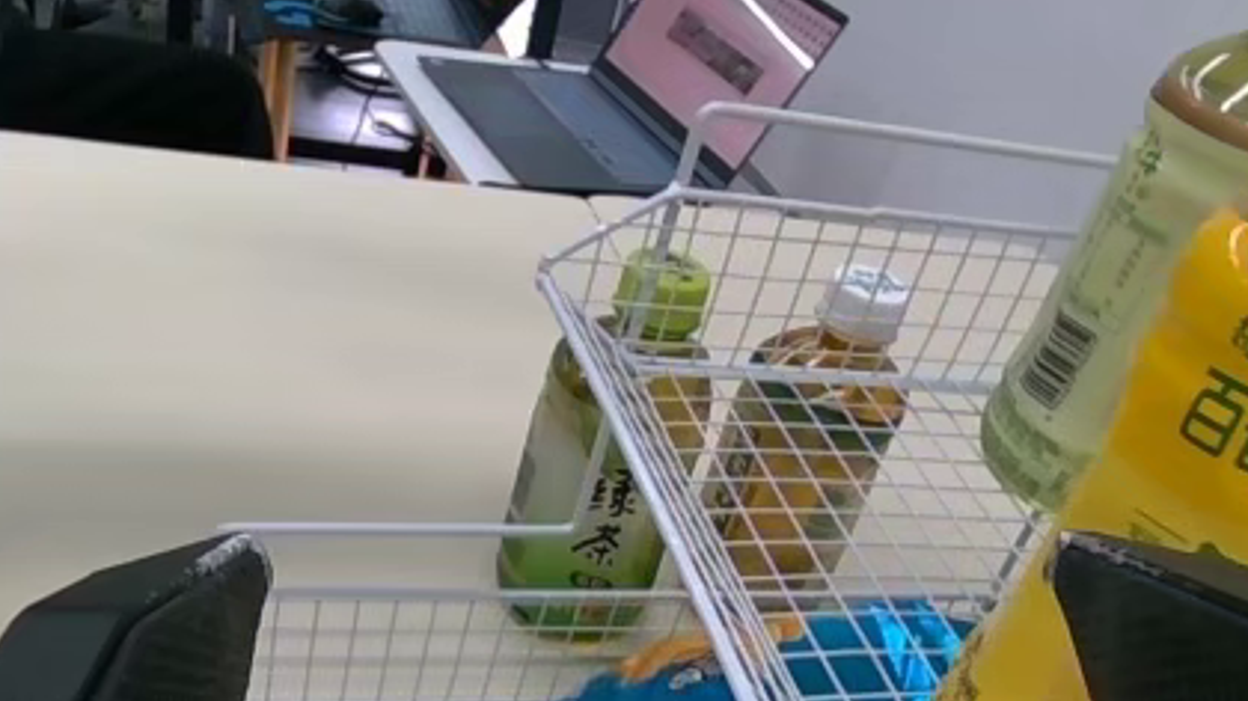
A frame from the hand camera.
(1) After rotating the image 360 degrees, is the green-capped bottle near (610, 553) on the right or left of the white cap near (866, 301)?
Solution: Left
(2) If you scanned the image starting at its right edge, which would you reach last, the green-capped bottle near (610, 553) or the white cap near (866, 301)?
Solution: The green-capped bottle
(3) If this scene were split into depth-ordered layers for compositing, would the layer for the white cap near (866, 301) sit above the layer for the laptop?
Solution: Yes
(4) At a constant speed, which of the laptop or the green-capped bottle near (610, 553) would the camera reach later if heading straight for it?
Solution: The laptop
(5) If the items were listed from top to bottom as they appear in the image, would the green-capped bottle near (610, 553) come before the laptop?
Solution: No
